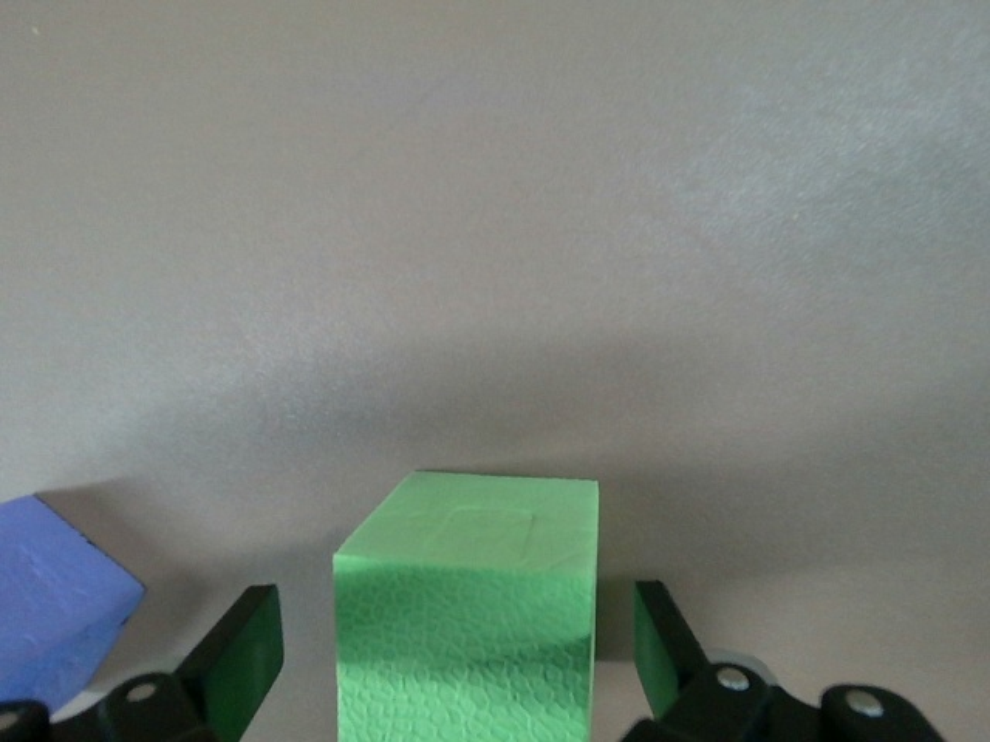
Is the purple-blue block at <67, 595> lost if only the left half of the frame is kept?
No
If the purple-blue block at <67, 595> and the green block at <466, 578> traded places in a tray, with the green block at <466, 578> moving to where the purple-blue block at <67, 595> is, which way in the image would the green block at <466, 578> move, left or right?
Left
